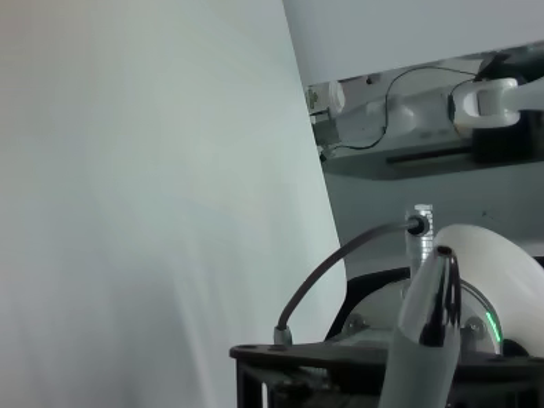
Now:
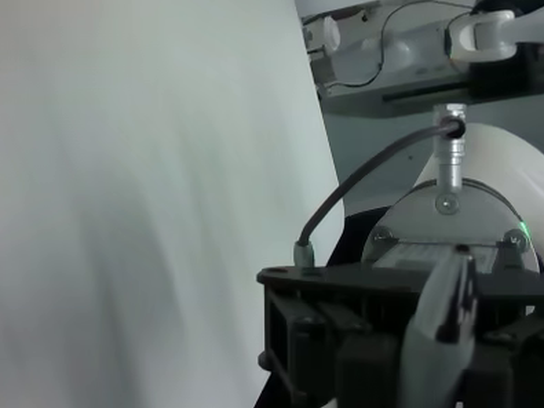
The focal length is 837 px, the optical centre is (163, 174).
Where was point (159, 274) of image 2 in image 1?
[161, 342]
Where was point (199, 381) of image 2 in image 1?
out of view
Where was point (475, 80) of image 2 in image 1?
[478, 146]
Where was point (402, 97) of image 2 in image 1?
[406, 160]
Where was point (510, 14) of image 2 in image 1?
[513, 82]
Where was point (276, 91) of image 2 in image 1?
[280, 159]
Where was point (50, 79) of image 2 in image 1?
[61, 150]
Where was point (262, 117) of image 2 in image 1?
[266, 185]
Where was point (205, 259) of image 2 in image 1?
[208, 326]
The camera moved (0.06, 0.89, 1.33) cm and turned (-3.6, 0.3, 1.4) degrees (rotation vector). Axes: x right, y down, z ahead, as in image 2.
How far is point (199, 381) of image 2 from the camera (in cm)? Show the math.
Same point in image 1: out of view, so can't triangulate
Depth by eye ≈ 49.7 cm
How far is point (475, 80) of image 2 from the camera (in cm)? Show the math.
Same point in image 1: (478, 146)
Lens distortion: small
Without the rotation = (478, 146) rotated by (3.6, -0.3, -1.4) degrees = (473, 86)
Disparity in y = 86 - 80 = 6 px, too small to triangulate
Depth by eye ≈ 186.5 cm
